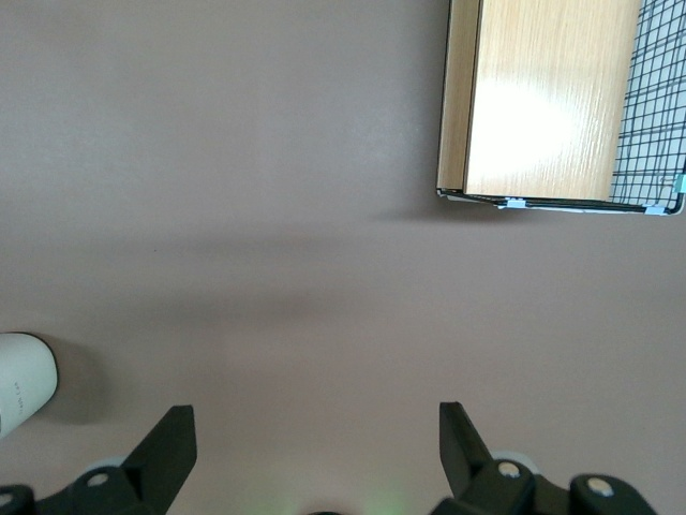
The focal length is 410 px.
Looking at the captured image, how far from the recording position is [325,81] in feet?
1.87

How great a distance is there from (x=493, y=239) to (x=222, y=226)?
40.1 centimetres

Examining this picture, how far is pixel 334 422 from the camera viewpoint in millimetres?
666

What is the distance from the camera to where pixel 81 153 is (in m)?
0.59

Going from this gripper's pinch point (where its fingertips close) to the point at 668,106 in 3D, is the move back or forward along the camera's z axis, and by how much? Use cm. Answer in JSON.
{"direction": "forward", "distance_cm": 22.2}

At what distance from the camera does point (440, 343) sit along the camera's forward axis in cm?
64.1

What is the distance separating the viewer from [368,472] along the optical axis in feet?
2.24

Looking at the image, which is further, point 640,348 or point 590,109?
point 640,348

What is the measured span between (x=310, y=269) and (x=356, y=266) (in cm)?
6.9

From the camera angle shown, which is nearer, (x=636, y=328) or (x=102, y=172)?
(x=102, y=172)

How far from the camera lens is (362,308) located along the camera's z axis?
24.81 inches

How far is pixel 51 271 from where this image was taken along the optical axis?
2.030ft

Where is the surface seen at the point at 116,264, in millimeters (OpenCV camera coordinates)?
(-348, 9, 617)

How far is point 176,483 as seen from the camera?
0.392 ft

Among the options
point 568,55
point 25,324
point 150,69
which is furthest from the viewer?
point 25,324

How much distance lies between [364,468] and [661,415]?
0.49 m

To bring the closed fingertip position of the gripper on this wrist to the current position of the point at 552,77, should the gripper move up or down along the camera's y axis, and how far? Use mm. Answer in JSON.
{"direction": "up", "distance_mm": 239}

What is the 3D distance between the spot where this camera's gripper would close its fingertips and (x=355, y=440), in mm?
572

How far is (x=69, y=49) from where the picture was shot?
562mm

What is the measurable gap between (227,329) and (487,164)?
17.37 inches

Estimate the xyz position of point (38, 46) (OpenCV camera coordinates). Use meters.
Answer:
(-0.424, -0.290, 0.561)

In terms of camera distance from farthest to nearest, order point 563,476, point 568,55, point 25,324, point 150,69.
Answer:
point 563,476 → point 25,324 → point 150,69 → point 568,55

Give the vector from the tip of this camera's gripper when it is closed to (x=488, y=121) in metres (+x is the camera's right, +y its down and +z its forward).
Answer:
(0.155, -0.195, 0.272)

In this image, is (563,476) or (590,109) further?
(563,476)

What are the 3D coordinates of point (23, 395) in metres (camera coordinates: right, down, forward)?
(-0.454, 0.192, 0.572)

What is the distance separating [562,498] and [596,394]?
68.4 centimetres

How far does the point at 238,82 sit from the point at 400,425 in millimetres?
575
